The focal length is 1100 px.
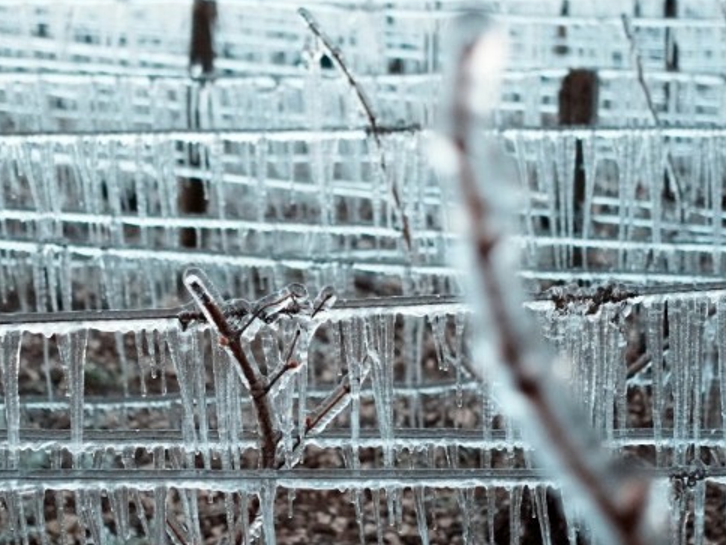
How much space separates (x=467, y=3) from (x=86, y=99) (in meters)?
2.38

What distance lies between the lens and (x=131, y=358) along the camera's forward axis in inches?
181

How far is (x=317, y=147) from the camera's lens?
143 inches

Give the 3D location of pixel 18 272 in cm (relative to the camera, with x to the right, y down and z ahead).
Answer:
(-126, 0, 401)

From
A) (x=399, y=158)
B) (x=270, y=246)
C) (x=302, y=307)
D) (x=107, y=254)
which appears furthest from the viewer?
(x=270, y=246)

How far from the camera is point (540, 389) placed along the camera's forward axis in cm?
46

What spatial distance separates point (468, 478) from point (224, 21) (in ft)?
24.0

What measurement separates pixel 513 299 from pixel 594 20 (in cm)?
537

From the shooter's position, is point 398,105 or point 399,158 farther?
point 398,105

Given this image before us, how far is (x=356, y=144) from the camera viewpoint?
4.93 meters

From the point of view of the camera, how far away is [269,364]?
2.01 m

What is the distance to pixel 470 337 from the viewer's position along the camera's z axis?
9.00 feet

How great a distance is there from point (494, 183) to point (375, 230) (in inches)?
119

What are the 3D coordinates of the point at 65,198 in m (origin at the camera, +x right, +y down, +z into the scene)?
(-1.41, -0.35, 5.18)

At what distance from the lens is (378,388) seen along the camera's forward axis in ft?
6.63

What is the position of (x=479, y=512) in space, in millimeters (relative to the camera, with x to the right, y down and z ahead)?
(382, 787, 3668)

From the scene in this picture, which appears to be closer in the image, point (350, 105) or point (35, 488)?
point (35, 488)

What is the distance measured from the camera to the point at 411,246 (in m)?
3.17

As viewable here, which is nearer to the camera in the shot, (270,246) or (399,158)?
(399,158)

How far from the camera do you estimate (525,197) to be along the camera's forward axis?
3.44m

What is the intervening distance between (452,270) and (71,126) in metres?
4.01

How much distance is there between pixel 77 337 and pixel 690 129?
1.90 m

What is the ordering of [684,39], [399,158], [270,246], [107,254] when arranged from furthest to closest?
[684,39] → [270,246] → [399,158] → [107,254]
